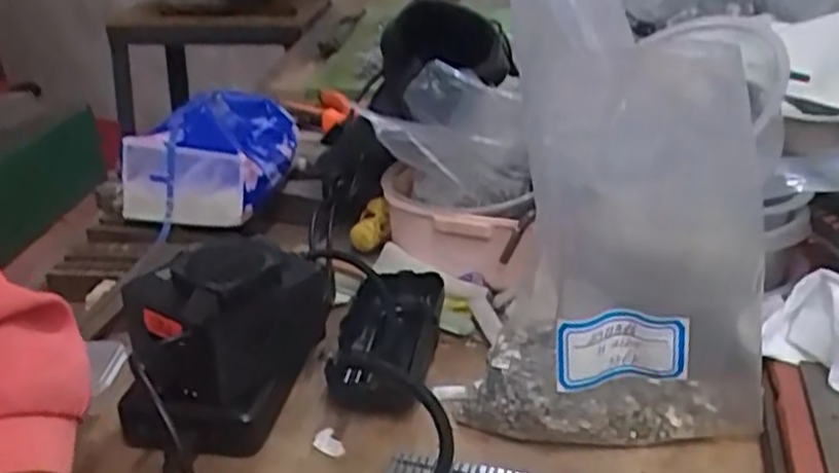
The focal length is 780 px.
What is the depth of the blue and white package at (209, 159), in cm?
57.0
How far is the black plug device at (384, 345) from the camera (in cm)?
45.2
